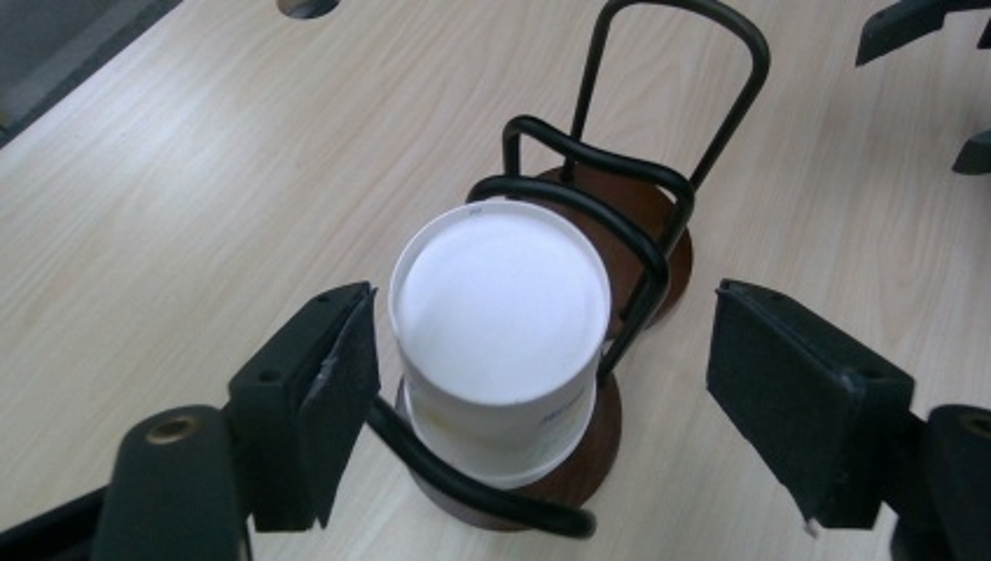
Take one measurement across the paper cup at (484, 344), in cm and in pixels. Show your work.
True size ~ 4.9 cm
Edges: (400, 344), (601, 344)
Size in the image = 601 - 400 = 201 px
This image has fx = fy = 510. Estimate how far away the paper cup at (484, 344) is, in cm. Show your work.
Depth = focal length * true size / size in the image = 510 * 4.9 / 201 = 12.4 cm
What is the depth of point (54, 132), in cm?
32.8
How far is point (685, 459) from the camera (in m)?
0.240
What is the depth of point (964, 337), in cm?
26.5
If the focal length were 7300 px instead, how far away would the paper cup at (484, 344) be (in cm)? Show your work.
Depth = focal length * true size / size in the image = 7300 * 4.9 / 201 = 178.0 cm
